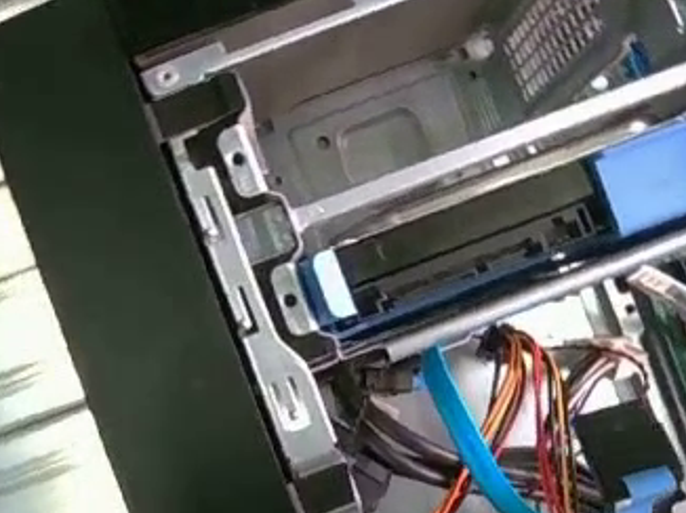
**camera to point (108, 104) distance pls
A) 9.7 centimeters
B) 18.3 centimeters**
B

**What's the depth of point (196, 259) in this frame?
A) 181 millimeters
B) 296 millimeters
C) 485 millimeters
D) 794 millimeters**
A

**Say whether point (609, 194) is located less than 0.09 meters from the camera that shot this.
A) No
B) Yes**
A

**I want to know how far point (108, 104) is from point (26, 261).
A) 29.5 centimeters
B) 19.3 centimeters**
B

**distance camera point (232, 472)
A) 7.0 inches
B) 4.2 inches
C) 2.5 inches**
A

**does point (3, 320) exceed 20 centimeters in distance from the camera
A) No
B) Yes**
B

